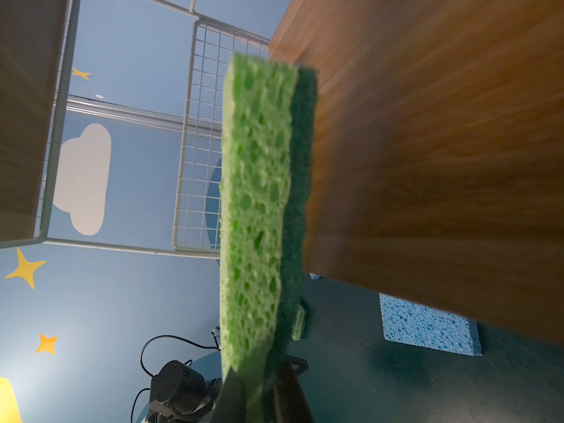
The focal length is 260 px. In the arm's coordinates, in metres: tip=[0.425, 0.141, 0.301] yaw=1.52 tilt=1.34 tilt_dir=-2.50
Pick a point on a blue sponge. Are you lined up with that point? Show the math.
Blue sponge: at (416, 325)
Where the gripper would land if it went straight down: (344, 360)
Offset right in the picture ≈ -0.165 m, ignoring height (the point only appears right of the landing spot because of the viewpoint)
Offset up in the picture ≈ 0.014 m
Picture right, in the arm's axes = (cos(yaw), sin(yaw)) = (cos(1.52), sin(1.52)) = (0.051, 0.999)
Picture up, in the arm's axes = (-sin(yaw), cos(yaw)) = (-0.999, 0.051)
Move = offset right × picture right + offset up × picture up = -0.165 × (0.051, 0.999) + 0.014 × (-0.999, 0.051) = (-0.022, -0.164) m
Goal = tip + move = (0.425, 0.141) + (-0.022, -0.164) = (0.403, -0.023) m
Length of the move = √((-0.022)² + (-0.164)²) = 0.165 m
Lined up (within 0.02 m)? 0.165 ≥ 0.02, so no
